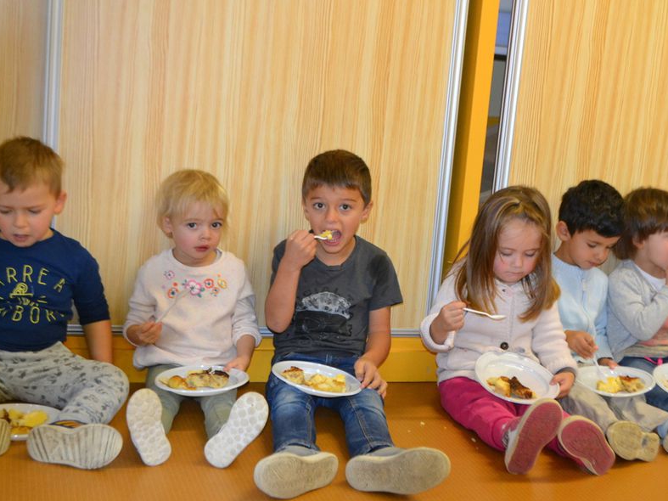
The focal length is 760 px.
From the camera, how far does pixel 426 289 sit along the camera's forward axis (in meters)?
2.74

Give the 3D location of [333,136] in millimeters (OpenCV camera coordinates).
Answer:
(-2, -386, 2558)

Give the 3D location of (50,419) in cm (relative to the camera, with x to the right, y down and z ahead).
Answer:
(-72, 43, 197)

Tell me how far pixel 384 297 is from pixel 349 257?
0.17 meters

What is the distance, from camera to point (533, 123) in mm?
2747

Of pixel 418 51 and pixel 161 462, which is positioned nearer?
pixel 161 462

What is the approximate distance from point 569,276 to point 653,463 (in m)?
0.67

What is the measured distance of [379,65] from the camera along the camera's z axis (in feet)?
8.41

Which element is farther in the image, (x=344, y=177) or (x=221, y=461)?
(x=344, y=177)

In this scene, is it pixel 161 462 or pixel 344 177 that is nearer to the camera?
pixel 161 462

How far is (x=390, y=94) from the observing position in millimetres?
2585

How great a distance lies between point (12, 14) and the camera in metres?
2.29

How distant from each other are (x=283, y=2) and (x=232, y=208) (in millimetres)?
689

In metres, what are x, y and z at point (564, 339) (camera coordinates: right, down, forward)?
(0.72, 0.28, 2.33)

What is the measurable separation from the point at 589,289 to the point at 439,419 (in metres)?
0.69

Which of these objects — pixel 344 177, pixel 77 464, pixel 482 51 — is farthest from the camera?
pixel 482 51

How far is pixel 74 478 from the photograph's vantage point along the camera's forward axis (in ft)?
5.77

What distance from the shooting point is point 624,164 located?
2.86m

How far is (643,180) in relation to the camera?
2883 millimetres

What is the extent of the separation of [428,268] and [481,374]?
2.03ft

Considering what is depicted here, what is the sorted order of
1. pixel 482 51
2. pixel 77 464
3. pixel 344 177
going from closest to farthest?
1. pixel 77 464
2. pixel 344 177
3. pixel 482 51

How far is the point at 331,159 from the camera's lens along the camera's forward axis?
89.3 inches

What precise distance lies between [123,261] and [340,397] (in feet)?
2.77
